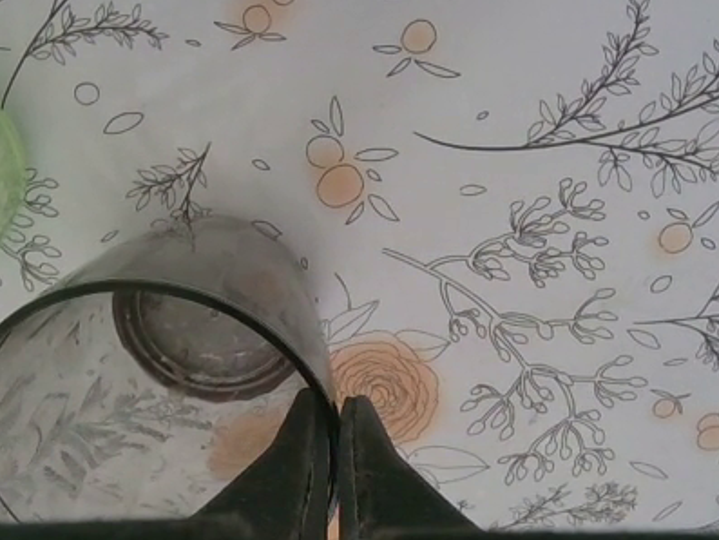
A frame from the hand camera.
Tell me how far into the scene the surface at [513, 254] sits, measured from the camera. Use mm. 201 millimetres.
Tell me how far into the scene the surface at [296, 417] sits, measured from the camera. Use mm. 124 millimetres.
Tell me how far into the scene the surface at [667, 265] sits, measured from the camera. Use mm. 202 millimetres.
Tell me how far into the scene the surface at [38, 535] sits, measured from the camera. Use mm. 34 millimetres.
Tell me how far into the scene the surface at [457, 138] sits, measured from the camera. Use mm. 190 millimetres.
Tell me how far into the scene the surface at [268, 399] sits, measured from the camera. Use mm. 203 millimetres.
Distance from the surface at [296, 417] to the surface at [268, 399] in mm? 81 millimetres.
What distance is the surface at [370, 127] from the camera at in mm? 189 millimetres.
